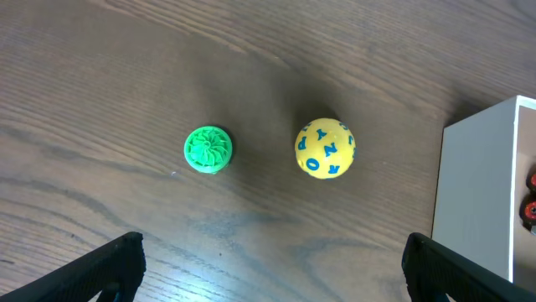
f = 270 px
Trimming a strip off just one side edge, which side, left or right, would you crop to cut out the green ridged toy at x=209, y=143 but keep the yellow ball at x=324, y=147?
Left
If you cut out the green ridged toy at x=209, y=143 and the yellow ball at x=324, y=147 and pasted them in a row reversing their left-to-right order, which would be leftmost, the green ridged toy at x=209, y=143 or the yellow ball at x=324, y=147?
The yellow ball
